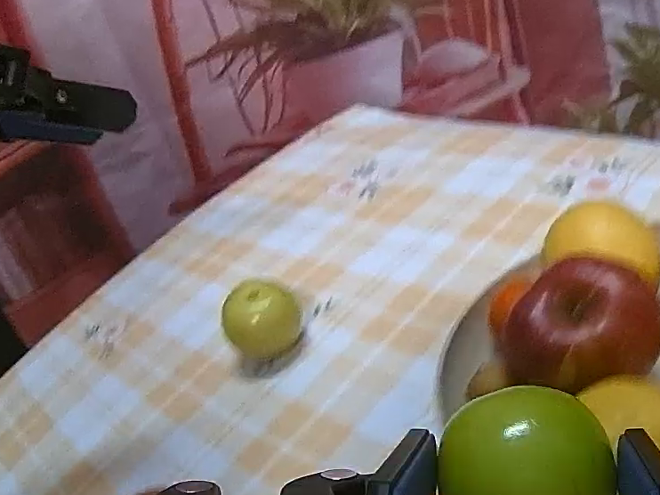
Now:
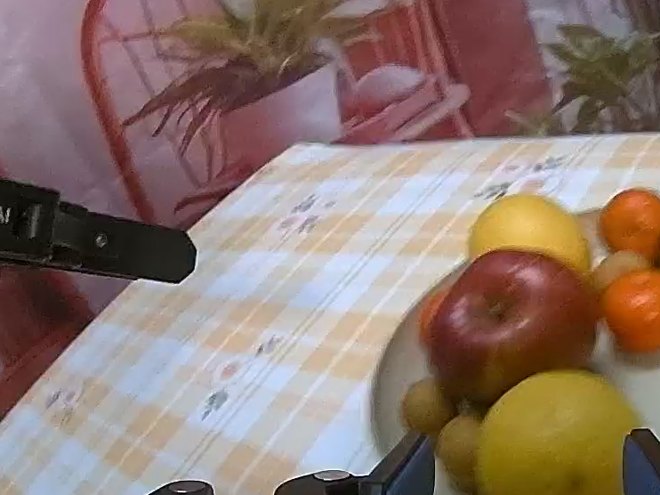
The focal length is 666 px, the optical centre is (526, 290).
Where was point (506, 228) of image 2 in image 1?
[588, 233]
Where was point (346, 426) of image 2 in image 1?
[405, 400]
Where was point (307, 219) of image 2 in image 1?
[367, 185]
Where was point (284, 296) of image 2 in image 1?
[342, 260]
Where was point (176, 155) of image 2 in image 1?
[235, 100]
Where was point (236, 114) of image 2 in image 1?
[299, 68]
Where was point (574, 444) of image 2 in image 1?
hidden
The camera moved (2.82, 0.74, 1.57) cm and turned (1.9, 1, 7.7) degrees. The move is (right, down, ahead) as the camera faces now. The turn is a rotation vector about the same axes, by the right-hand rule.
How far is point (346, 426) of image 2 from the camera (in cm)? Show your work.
In image 1: (405, 400)
Lens distortion: too large to triangulate
Estimated depth ≈ 30.7 cm
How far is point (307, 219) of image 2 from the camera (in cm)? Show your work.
In image 1: (367, 185)
Lens distortion: too large to triangulate
Estimated depth ≈ 51.7 cm
